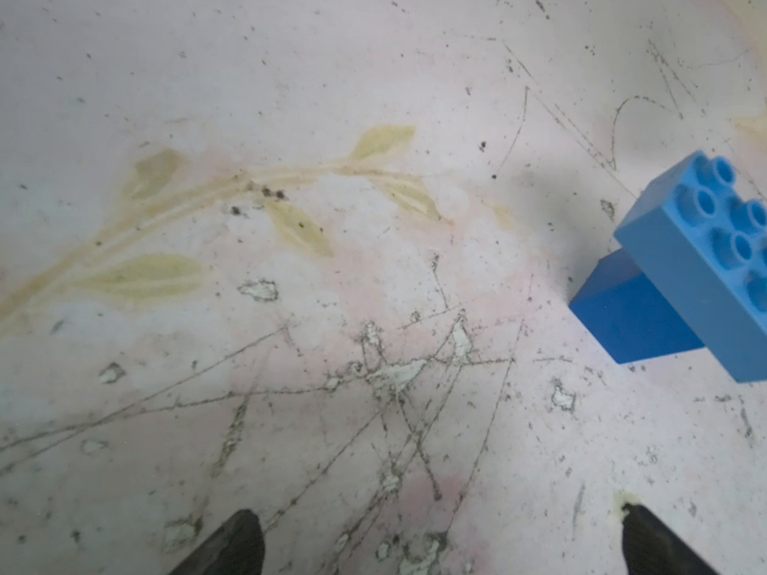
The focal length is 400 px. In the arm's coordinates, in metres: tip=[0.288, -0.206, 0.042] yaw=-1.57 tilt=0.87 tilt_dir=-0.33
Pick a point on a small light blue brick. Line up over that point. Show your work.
Small light blue brick: pixel (692, 235)
Where the gripper would land: (408, 515)
Error right in the image ≈ 0.063 m
Error up in the image ≈ 0.070 m
Image right, in the arm's axes = (cos(yaw), sin(yaw)) = (cos(-1.57), sin(-1.57)) = (0.001, -1.000)
Image up, in the arm's axes = (-sin(yaw), cos(yaw)) = (1.000, 0.001)
Move = error right × image right + error up × image up = 0.063 × (0.001, -1.000) + 0.070 × (1.000, 0.001) = (0.070, -0.063) m
New position = tip + move = (0.288, -0.206) + (0.070, -0.063) = (0.358, -0.269) m
Length of the move = √(0.070² + (-0.063)²) = 0.094 m
Lined up to begin with (within 0.02 m)? 0.094 ≥ 0.02, so no
